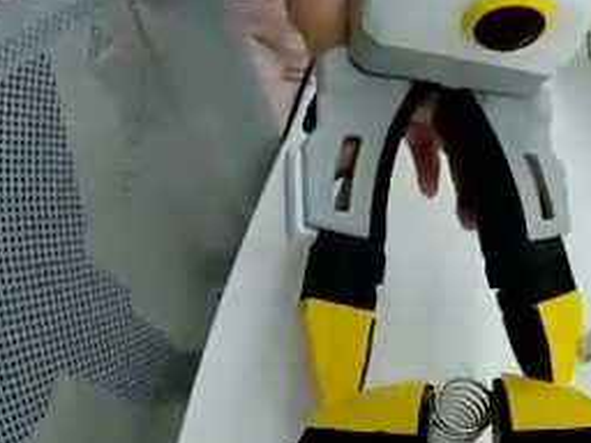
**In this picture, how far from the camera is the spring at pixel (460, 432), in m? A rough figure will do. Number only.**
0.11

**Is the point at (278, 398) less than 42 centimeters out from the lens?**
Yes.

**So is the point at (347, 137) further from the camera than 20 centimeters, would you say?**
No.

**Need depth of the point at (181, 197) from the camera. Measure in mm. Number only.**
291

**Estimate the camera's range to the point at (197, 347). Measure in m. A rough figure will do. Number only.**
0.29

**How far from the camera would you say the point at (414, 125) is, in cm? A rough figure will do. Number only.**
21

